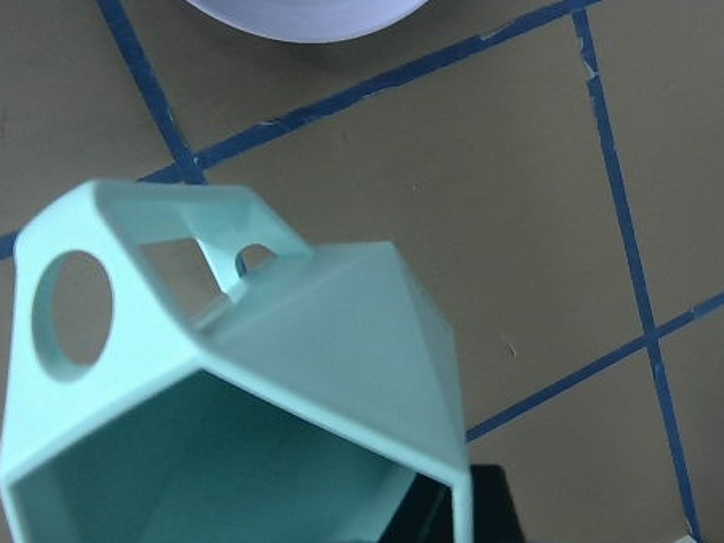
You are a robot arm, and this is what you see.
I want to know how far point 273,93 is from the camera.
(a) 393 millimetres
(b) 183 millimetres
Answer: a
Find which of point 686,178 and point 305,112 lies farther from the camera.
(a) point 686,178
(b) point 305,112
Answer: a
What distance separates point 689,351 from the camera?
(a) 540 millimetres
(b) 268 millimetres
Answer: a
What depth does the camera see point 63,250 at?
(a) 245 millimetres
(b) 152 millimetres
Answer: b
Find the distance between point 611,287 and the camera.
(a) 244 millimetres
(b) 501 millimetres
Answer: b
Depth reading at point 679,215?
(a) 841 millimetres
(b) 498 millimetres
Answer: b
How far would I have to move to get from point 63,250 to point 679,215 in a straight line?
(a) 445 millimetres
(b) 93 millimetres
(c) 973 millimetres
(d) 203 millimetres
Answer: a
